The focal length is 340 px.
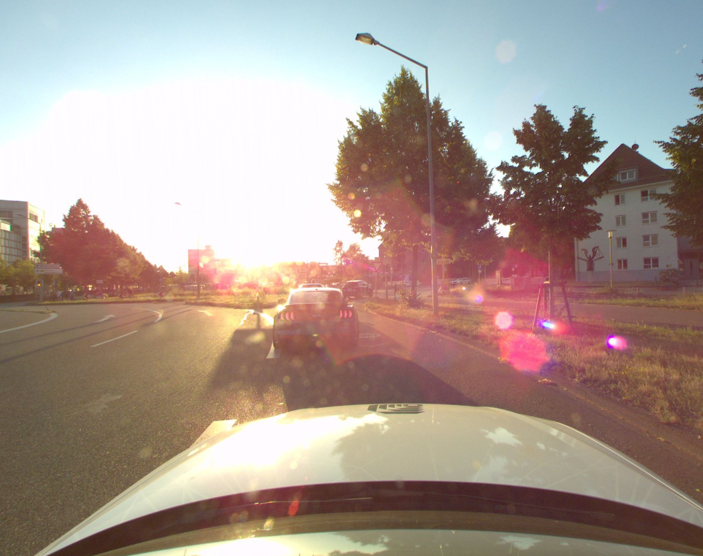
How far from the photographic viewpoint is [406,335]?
9100mm

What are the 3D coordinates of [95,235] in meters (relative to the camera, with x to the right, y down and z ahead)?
(-37.06, -6.21, 54.90)

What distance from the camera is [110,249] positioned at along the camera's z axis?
184 feet

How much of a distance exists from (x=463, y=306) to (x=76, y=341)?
1394cm

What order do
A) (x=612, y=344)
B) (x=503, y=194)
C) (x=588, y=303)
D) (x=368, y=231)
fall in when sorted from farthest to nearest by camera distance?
1. (x=368, y=231)
2. (x=588, y=303)
3. (x=503, y=194)
4. (x=612, y=344)

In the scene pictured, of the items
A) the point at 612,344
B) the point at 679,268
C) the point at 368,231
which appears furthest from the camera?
the point at 679,268

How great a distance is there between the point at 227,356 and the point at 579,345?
704cm

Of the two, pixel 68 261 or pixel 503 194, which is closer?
pixel 503 194

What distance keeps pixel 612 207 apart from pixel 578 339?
44.1 metres

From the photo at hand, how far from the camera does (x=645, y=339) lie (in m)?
6.49

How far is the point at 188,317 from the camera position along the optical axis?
16774 mm

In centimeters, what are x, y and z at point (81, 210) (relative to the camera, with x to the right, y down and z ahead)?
(-4094, -1027, 5760)

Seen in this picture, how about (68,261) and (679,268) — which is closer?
(679,268)

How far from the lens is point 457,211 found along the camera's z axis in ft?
48.8

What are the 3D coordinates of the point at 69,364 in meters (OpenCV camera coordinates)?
(-5.36, 1.64, 7.26)

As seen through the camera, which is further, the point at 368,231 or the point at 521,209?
the point at 368,231

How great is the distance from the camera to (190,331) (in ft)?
38.3

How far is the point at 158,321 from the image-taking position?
50.2 feet

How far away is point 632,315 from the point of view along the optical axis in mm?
9838

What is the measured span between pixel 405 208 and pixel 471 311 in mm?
5049

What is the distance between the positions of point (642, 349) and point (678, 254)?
1717 inches

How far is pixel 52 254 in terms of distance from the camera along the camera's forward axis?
2045 inches

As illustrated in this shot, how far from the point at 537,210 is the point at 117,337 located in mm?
12021
